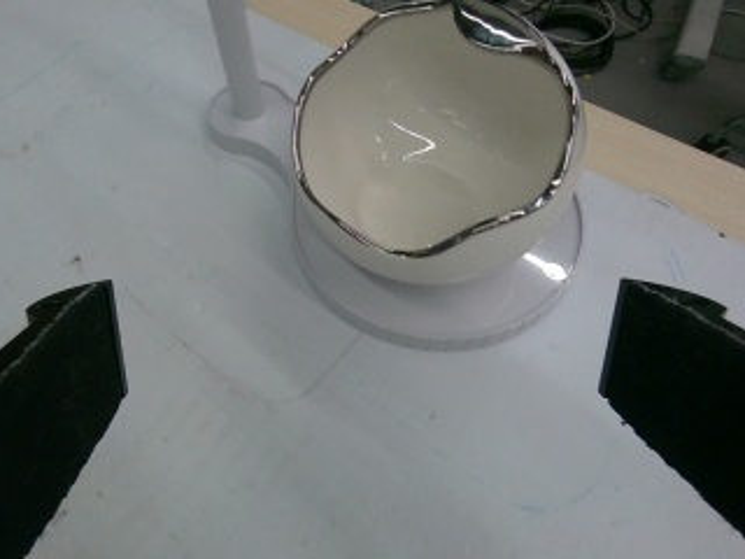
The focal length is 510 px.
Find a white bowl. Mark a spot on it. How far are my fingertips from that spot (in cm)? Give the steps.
Where the fingertips would meet: at (346, 308), depth ~ 11.2 cm
White bowl: at (438, 122), depth ~ 28.3 cm
Ahead = object depth - fingertip depth = 28.3 - 11.2 = 17.1 cm
Right of the fingertips ~ 6.5 cm
Down from the fingertips ~ -9.4 cm
Straight-line distance = sqrt(ahead**2 + right**2 + down**2) = sqrt(17.1**2 + 6.5**2 + (-9.4)**2) = 20.6 cm
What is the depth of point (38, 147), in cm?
36.1
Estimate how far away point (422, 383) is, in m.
0.26
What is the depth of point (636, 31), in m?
1.32
